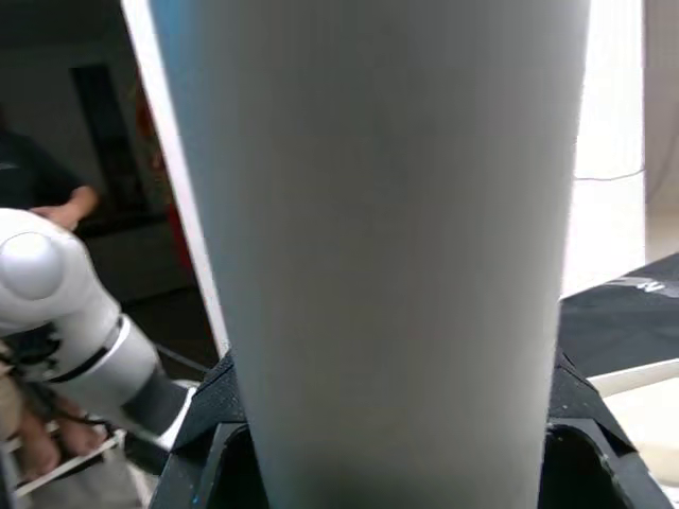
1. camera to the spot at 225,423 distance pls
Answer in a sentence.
From the viewpoint of this photo, the spot at 225,423 is 6.4 cm away.
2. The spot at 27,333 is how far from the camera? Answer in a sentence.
The depth of the spot at 27,333 is 26.6 cm.
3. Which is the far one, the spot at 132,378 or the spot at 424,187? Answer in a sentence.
Comparing the spot at 132,378 with the spot at 424,187, the object at greater depth is the spot at 132,378.
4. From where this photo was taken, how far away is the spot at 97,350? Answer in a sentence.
The estimated depth of the spot at 97,350 from the camera is 29.3 cm.
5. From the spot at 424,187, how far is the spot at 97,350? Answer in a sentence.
The real-world distance between the spot at 424,187 and the spot at 97,350 is approximately 31.6 cm.
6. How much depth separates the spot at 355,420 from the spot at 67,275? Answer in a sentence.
Relative to the camera, the spot at 67,275 is deeper than the spot at 355,420 by 20.9 cm.
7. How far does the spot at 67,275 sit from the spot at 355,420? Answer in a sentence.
distance from the spot at 355,420 to the spot at 67,275 is roughly 27.1 cm
